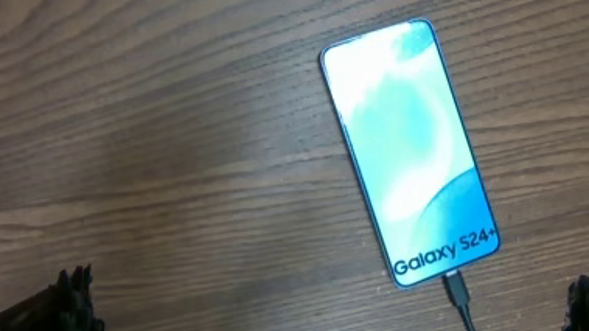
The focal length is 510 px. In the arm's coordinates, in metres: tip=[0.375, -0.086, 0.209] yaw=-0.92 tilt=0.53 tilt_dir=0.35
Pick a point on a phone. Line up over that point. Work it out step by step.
Phone: pixel (383, 66)
Where the gripper would land: (269, 202)
Error right in the picture ≈ 0.068 m
Error up in the picture ≈ 0.086 m
Picture right, in the arm's axes = (cos(yaw), sin(yaw)) = (cos(-0.92), sin(-0.92)) = (0.606, -0.796)
Picture up, in the arm's axes = (-sin(yaw), cos(yaw)) = (0.796, 0.606)
Move = error right * picture right + error up * picture up = 0.068 * (0.606, -0.796) + 0.086 * (0.796, 0.606) = (0.110, -0.002) m
Goal = tip + move = (0.375, -0.086) + (0.110, -0.002) = (0.485, -0.088) m
Distance to move = sqrt(0.110^2 + (-0.002)^2) = 0.110 m
Lined up before moving (within 0.02 m)? 0.110 >= 0.02, so no
